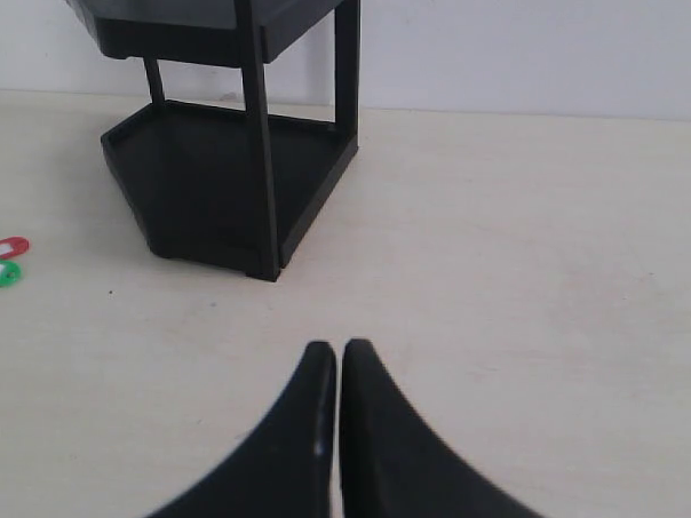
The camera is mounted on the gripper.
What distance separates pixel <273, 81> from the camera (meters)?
0.670 m
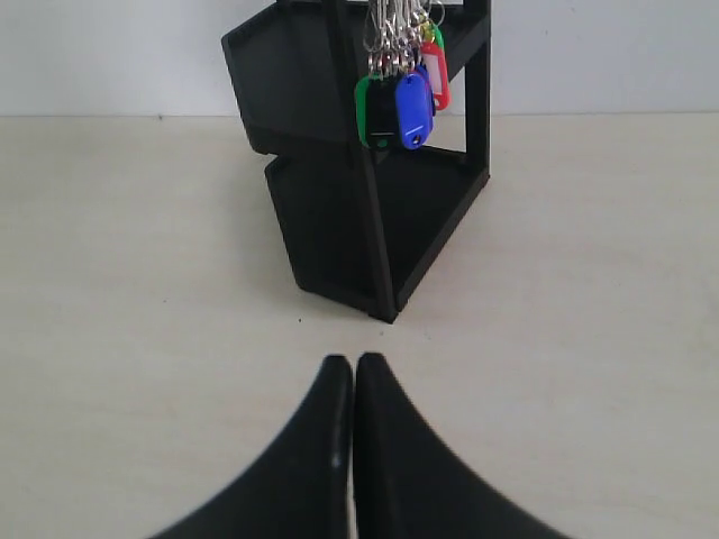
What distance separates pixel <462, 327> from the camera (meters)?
0.460 m
